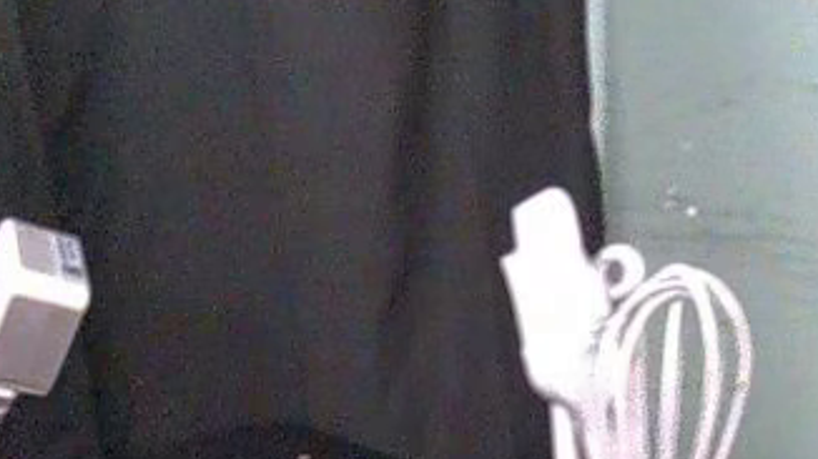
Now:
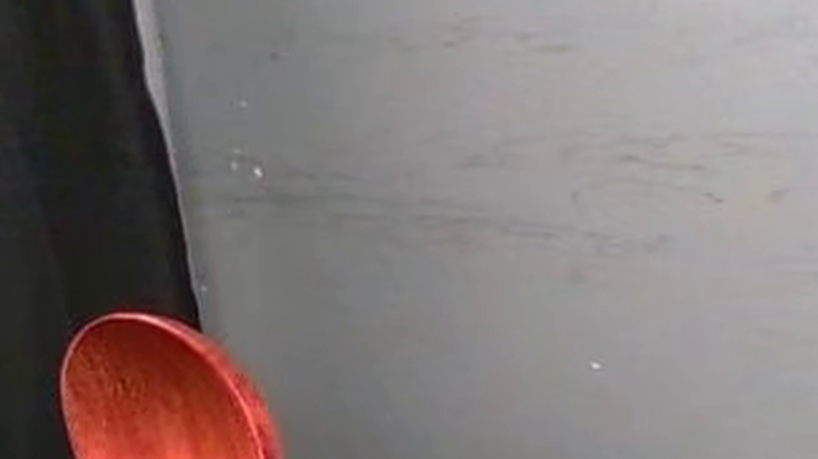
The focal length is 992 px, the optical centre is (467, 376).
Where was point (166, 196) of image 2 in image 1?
[596, 231]
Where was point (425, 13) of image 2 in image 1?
out of view
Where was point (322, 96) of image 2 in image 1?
[774, 142]
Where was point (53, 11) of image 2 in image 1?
[519, 57]
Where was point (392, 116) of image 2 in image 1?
out of view
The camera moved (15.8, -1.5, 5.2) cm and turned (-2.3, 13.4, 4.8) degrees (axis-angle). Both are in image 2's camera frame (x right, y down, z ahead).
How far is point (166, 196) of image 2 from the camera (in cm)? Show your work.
Same point in image 1: (596, 231)
Lens distortion: small
Corrected for the turn = (596, 231) rotated by (2.3, -13.4, -4.8) degrees = (349, 190)
Shift in x = 349 − 166 = 183 px
Pixels from centre = 349 − 467 = -118 px
Depth = (focal length × move right − pixels from centre × move ahead) / shift = (992 × 15.8 − (-118) × 5.2) / 183 = (15673.6 − (-613.6)) / 183 = 16287.2 / 183 = 89.0 cm
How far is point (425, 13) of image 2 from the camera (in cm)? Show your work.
Same point in image 1: out of view, so can't triangulate
Depth by eye ≈ 73.1 cm
